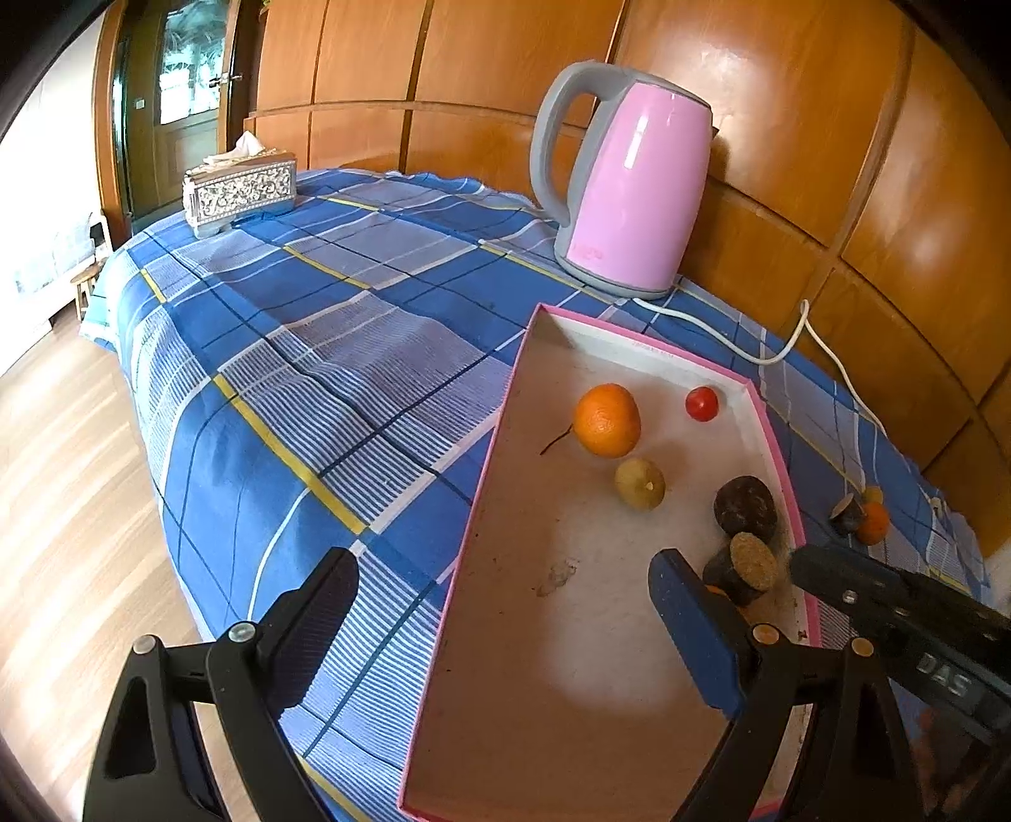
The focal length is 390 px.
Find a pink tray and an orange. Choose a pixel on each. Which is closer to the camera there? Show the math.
Pink tray: pixel (563, 703), depth ≈ 13.1 cm
Orange: pixel (605, 420), depth ≈ 19.6 cm
Compare the depths: 13.1 < 19.6
Closer: pink tray
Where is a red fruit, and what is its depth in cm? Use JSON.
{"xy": [703, 401], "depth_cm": 25.0}
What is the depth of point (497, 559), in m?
0.169
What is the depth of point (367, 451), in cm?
19.6
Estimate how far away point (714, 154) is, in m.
0.357
